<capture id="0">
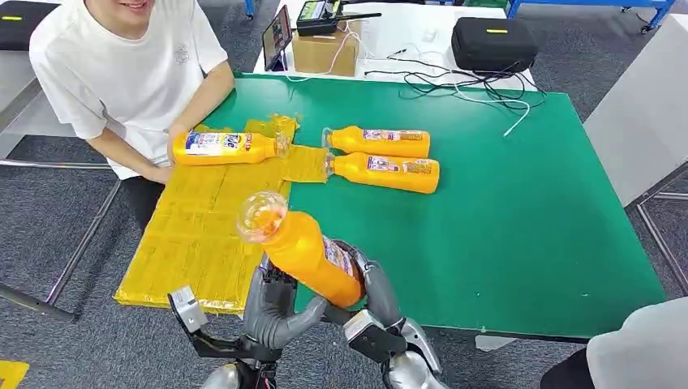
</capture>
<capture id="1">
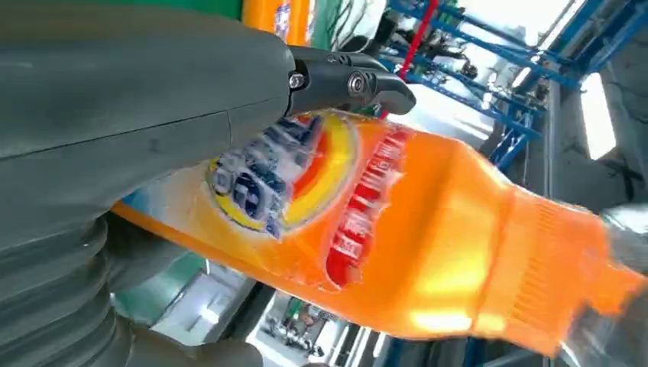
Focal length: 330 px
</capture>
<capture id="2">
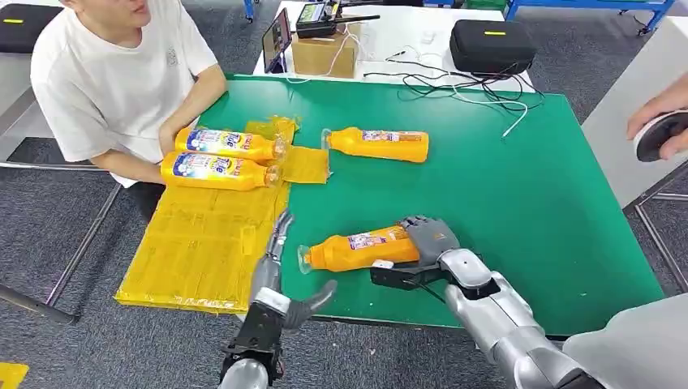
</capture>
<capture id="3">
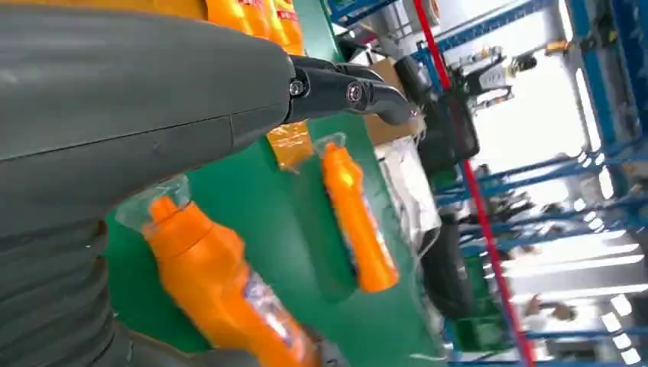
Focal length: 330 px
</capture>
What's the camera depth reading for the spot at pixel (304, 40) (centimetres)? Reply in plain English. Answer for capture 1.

The depth is 60.0cm.

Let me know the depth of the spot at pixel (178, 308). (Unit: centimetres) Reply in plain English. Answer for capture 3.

It's 30.5cm away.

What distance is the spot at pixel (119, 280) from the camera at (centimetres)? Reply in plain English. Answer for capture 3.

Depth: 26.7cm.

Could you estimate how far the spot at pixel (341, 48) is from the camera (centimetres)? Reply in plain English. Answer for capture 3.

It's 91.4cm away.

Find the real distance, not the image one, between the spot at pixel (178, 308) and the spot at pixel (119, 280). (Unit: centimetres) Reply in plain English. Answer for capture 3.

Roughly 6.1cm in a straight line.

